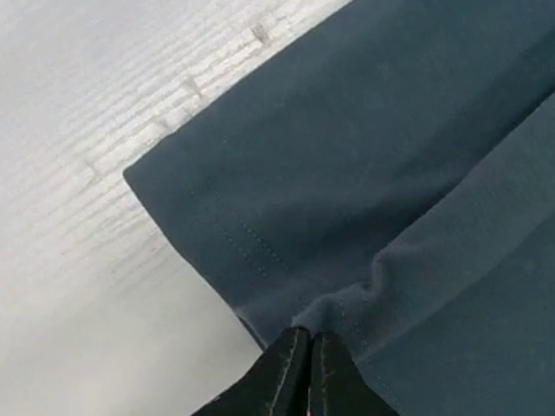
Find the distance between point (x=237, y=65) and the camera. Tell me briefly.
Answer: Point (x=237, y=65) appears at a camera distance of 22.9 centimeters.
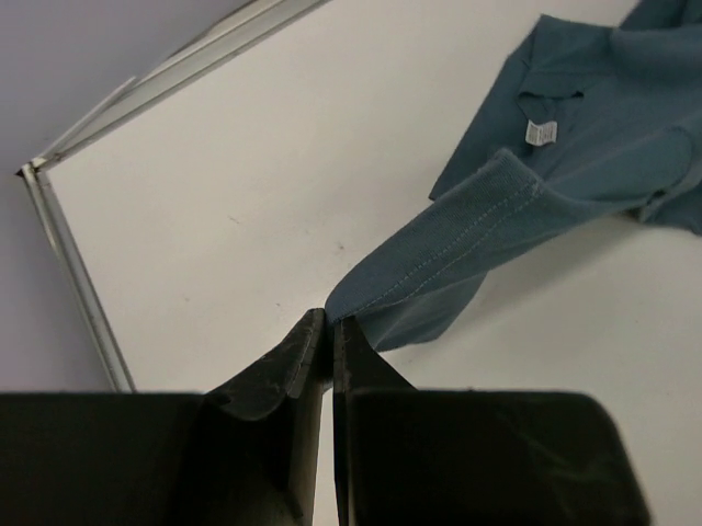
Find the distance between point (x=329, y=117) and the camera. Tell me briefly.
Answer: Point (x=329, y=117) appears at a camera distance of 50.6 centimeters.
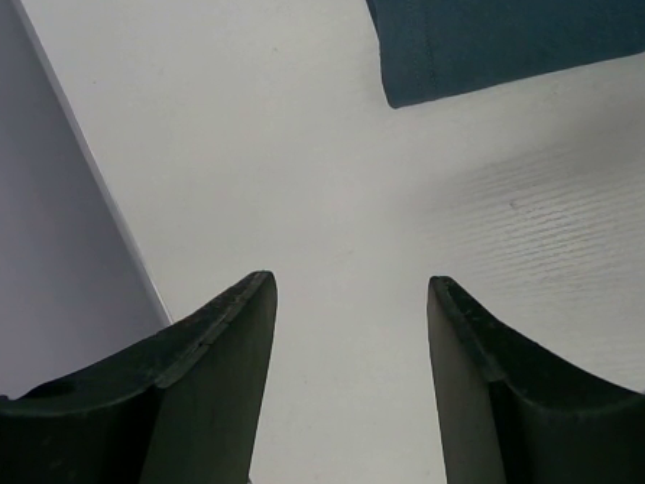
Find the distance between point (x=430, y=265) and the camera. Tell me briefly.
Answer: Point (x=430, y=265) appears at a camera distance of 26.2 centimeters.
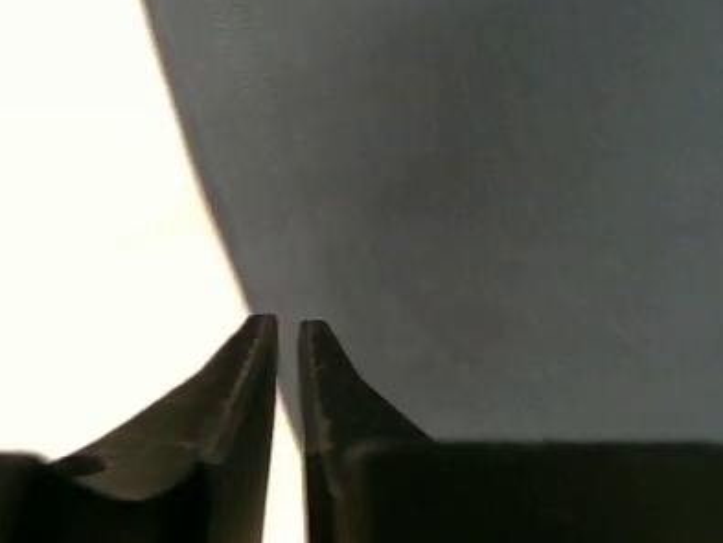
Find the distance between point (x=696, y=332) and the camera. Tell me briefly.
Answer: Point (x=696, y=332) appears at a camera distance of 18.3 centimeters.
